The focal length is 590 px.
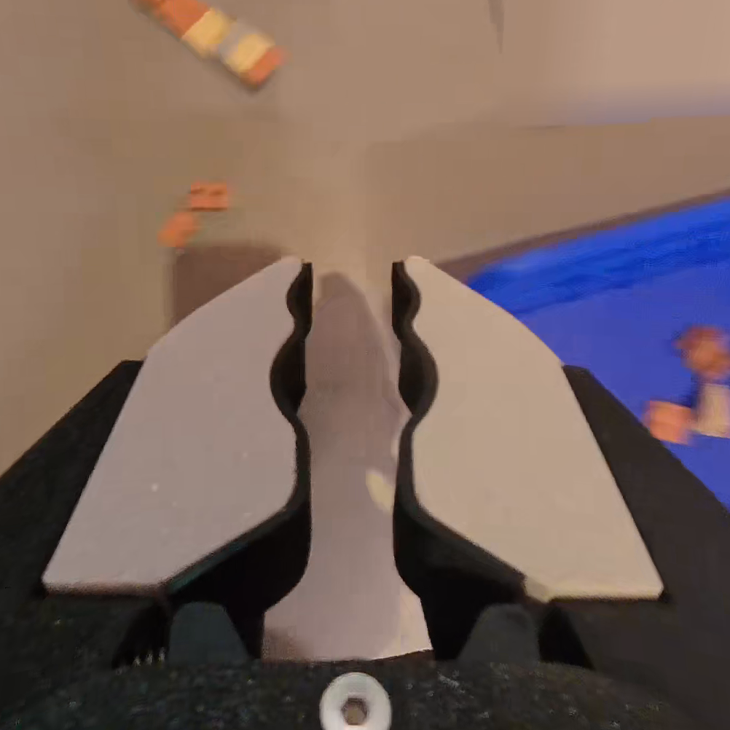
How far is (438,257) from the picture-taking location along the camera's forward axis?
0.850 feet

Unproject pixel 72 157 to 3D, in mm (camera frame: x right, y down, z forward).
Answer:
(-125, -90, 240)

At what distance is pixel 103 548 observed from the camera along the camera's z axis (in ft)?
0.22

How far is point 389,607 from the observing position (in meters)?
0.26

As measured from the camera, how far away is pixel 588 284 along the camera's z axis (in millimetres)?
227

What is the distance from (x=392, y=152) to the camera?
25.6 cm

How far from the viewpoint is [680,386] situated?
26.9 centimetres

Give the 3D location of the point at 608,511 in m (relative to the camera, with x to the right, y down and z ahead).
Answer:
(0.030, 0.017, 0.075)

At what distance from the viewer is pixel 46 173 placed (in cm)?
23.9

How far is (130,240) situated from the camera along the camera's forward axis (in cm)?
24.3

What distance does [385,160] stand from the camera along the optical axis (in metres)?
0.26

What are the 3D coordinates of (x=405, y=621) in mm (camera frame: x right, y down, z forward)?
(17, 105, 259)
